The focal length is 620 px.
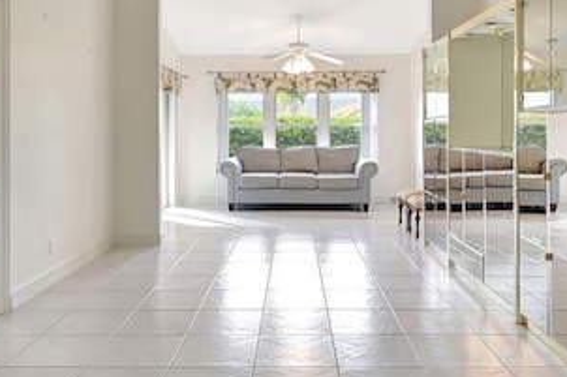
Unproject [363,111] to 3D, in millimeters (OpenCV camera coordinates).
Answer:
(1278, -1240, 9818)

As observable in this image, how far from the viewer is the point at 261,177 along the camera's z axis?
8712mm

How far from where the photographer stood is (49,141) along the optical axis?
4.45 meters

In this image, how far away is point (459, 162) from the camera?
4713 mm

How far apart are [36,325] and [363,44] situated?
6738 millimetres

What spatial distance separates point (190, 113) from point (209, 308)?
6223 mm

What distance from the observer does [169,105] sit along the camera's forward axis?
30.6ft

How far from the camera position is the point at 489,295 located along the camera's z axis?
4.09 m

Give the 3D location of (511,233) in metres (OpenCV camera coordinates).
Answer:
(1.33, 0.26, 3.62)

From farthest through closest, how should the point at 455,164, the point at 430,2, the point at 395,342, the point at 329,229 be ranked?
the point at 329,229, the point at 430,2, the point at 455,164, the point at 395,342

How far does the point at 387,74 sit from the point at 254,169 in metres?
2.59

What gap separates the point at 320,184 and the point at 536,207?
5.45 metres

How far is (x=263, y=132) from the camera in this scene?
9.92 metres

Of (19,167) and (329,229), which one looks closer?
(19,167)

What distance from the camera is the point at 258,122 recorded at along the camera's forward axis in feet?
32.5

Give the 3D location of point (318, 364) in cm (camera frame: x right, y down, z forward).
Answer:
(17, 81, 299)

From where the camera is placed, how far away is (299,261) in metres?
5.25

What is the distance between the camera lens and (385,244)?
6063 mm

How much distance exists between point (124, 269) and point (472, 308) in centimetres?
268

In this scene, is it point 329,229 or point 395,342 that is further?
point 329,229

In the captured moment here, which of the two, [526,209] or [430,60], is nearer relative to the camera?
[526,209]

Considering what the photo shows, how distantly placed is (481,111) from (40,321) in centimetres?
325

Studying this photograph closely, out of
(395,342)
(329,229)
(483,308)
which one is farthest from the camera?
(329,229)
